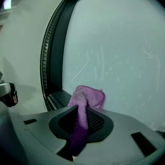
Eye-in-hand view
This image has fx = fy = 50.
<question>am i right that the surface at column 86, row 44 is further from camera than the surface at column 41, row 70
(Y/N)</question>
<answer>N</answer>
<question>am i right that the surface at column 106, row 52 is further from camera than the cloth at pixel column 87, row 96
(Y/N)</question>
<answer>N</answer>
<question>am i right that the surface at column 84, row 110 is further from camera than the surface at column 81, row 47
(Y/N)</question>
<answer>N</answer>
